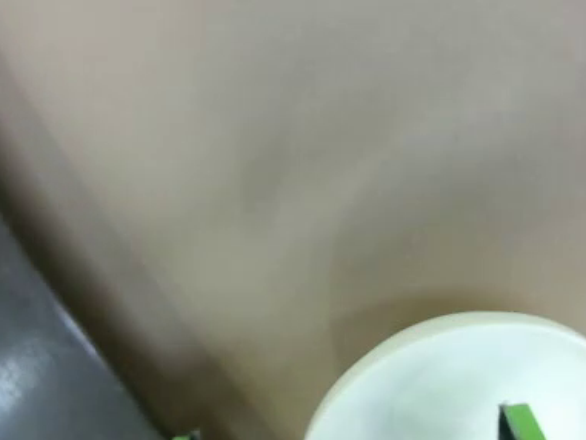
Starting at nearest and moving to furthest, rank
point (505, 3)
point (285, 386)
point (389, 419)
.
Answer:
point (389, 419), point (505, 3), point (285, 386)

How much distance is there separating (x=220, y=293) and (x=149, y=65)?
0.277 ft

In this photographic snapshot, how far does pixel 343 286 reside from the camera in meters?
0.20

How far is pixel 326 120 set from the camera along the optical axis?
0.607ft

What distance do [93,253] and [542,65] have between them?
0.18m

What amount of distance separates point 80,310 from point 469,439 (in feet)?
0.49

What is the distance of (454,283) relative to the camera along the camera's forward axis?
0.19 meters

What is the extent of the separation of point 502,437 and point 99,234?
0.497ft

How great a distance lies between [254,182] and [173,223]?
0.03m

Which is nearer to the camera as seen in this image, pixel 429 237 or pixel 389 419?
pixel 389 419

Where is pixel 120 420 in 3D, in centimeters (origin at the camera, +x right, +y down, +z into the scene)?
(-7.0, 8.1, 20.9)

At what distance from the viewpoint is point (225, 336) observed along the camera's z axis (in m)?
0.20

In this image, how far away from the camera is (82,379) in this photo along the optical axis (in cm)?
20.6

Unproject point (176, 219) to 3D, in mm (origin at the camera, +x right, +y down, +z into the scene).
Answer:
(-41, 0, 195)

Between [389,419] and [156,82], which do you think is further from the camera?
[156,82]

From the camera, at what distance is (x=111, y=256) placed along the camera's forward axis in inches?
7.86

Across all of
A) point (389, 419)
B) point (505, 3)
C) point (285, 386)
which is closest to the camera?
point (389, 419)

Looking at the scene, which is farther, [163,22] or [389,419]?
[163,22]

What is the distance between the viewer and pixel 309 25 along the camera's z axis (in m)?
0.18

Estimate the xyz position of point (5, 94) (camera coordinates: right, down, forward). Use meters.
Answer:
(-0.111, -0.048, 0.192)

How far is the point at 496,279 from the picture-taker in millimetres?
190

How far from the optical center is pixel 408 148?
0.605 ft

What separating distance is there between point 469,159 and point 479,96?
0.86 inches
